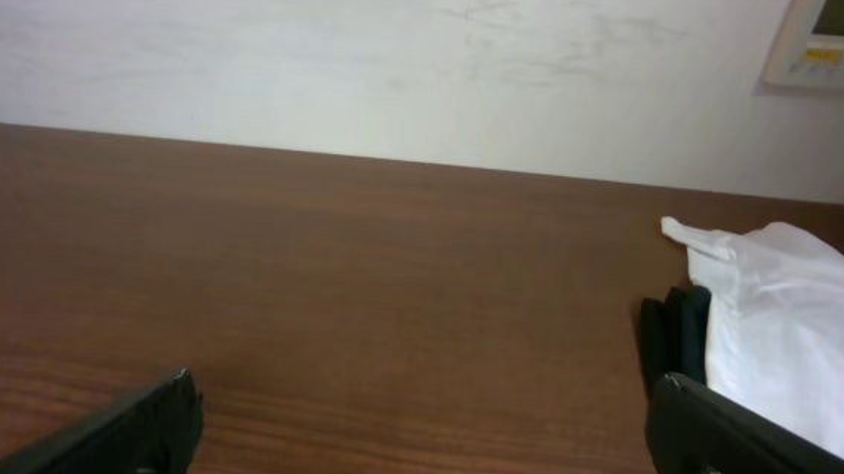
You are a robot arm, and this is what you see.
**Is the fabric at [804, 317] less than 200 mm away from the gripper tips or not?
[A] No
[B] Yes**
A

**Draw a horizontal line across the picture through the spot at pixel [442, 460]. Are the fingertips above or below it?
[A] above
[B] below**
A

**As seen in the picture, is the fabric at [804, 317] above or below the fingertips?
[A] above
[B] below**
A

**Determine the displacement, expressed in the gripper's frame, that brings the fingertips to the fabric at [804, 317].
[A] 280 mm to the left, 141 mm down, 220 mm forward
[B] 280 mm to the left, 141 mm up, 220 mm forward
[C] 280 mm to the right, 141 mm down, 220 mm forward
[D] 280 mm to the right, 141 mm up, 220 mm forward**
C

